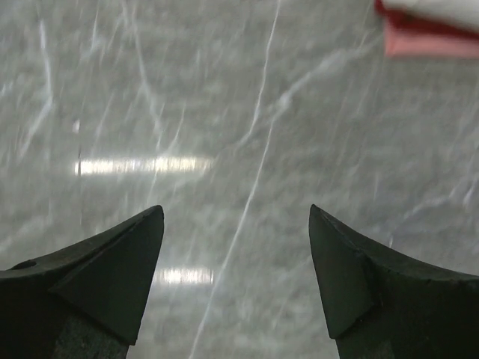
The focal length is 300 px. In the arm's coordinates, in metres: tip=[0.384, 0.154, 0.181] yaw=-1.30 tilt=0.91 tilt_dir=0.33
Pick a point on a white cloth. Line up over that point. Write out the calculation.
White cloth: pixel (459, 13)
Where the gripper would land: (253, 201)
Offset right in the picture: about 0.192 m
Offset up in the picture: about 0.177 m
Picture right, in the arm's axes = (cos(yaw), sin(yaw)) = (cos(-1.30), sin(-1.30)) = (0.267, -0.964)
Picture up, in the arm's axes = (-sin(yaw), cos(yaw)) = (0.964, 0.267)
Move = offset right * picture right + offset up * picture up = 0.192 * (0.267, -0.964) + 0.177 * (0.964, 0.267) = (0.222, -0.138) m
New position = tip + move = (0.384, 0.154) + (0.222, -0.138) = (0.606, 0.016) m
Distance to move = sqrt(0.222^2 + (-0.138)^2) = 0.261 m
Lined up before the move (within 0.02 m)? 0.261 >= 0.02, so no
